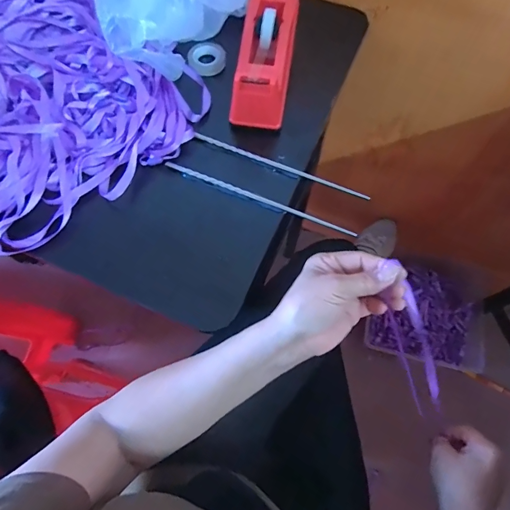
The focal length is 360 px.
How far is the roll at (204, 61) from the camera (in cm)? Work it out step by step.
Endpoints: (187, 58), (226, 58)
Physical size: about 5.2 cm
Apparent size = 226 - 187 = 39 px
Distance from the camera = focal length * physical size / apparent size = 360 * 5.2 / 39 = 48.0 cm
